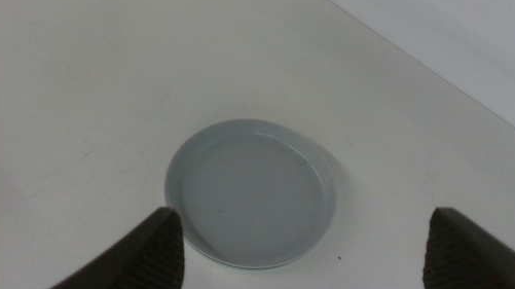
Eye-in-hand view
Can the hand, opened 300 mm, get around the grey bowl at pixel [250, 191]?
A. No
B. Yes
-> B.
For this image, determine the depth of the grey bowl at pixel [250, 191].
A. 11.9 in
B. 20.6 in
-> B.
